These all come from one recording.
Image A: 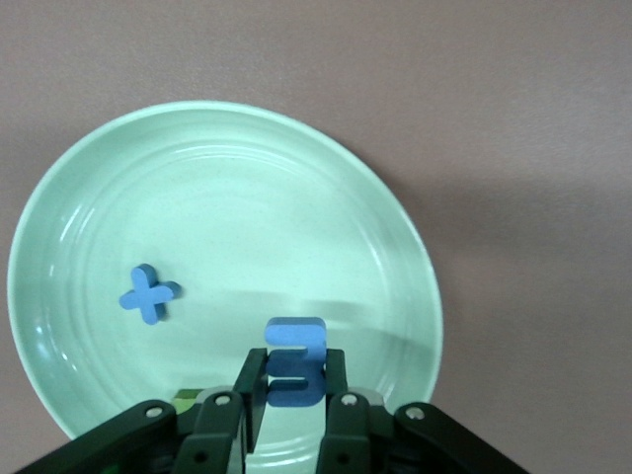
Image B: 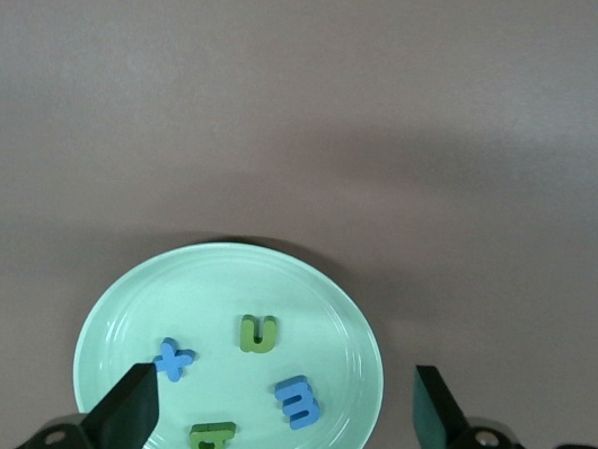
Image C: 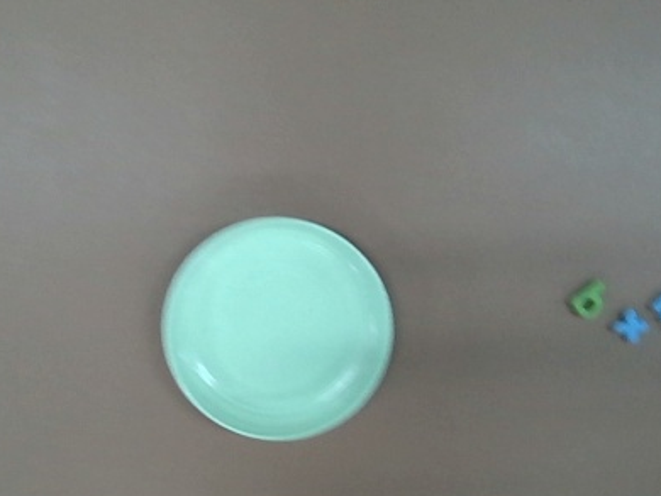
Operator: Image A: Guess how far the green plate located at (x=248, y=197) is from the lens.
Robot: 17.7 centimetres
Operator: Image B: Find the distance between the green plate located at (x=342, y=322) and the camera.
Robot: 29.1 centimetres
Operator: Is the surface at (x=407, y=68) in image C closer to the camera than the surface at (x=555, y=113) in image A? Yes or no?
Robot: No
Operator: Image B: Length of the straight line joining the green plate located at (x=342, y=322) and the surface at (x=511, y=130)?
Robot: 16.5 centimetres
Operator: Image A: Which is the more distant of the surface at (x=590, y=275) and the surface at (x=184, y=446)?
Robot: The surface at (x=590, y=275)
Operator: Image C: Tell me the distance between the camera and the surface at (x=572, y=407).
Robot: 63.7 centimetres
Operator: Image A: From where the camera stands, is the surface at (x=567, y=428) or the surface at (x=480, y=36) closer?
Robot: The surface at (x=480, y=36)
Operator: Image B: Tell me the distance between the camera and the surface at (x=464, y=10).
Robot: 25.4 centimetres
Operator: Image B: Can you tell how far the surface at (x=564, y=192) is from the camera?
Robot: 28.3 centimetres
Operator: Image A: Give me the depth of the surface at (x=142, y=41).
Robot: 17.1 centimetres
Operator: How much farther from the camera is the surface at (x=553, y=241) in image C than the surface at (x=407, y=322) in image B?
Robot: 31.8 centimetres
